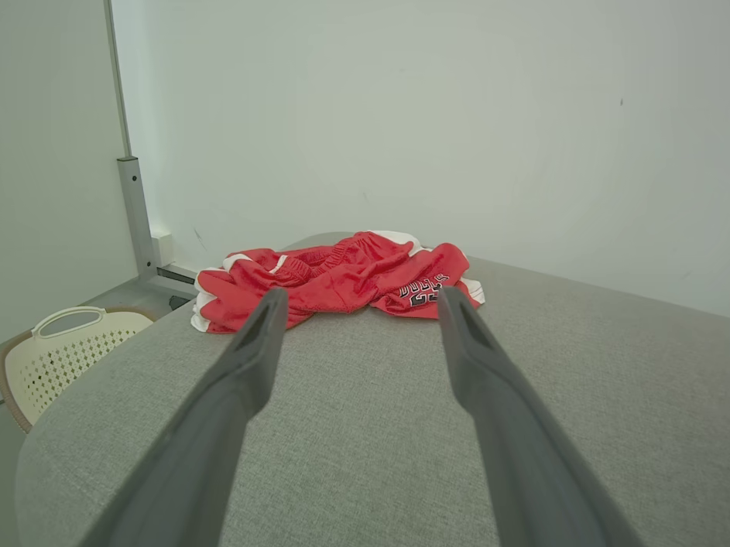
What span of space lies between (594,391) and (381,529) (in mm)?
204

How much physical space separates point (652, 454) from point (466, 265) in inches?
9.25

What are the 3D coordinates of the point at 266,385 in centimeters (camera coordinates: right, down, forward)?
(-2.2, 2.6, 8.4)

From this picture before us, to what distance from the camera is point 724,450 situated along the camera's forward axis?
254 mm

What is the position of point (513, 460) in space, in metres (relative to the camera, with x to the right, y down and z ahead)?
(0.026, 0.033, 0.064)

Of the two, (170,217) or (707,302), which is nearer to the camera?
(707,302)

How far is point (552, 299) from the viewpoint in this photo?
43.6 centimetres

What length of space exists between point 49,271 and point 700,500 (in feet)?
3.45

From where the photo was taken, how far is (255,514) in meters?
0.21

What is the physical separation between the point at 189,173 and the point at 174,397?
0.79m

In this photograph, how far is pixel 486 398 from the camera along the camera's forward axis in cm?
7.7

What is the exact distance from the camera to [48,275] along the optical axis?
0.77 m

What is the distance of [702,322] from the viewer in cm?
43.0

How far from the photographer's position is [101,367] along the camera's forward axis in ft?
1.07

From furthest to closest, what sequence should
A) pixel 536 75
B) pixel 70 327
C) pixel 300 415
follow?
pixel 70 327, pixel 536 75, pixel 300 415

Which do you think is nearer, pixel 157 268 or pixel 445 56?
pixel 445 56

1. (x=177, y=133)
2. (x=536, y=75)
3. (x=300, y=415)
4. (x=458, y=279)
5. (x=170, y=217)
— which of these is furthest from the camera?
(x=170, y=217)

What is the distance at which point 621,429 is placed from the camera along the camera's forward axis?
0.873 ft

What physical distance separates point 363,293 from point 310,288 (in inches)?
2.29

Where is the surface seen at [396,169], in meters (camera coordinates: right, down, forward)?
(0.062, -0.201, 0.735)

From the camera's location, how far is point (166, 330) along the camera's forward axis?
14.36 inches

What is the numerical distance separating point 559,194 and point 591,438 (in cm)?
48.9

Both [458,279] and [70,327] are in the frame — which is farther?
[70,327]
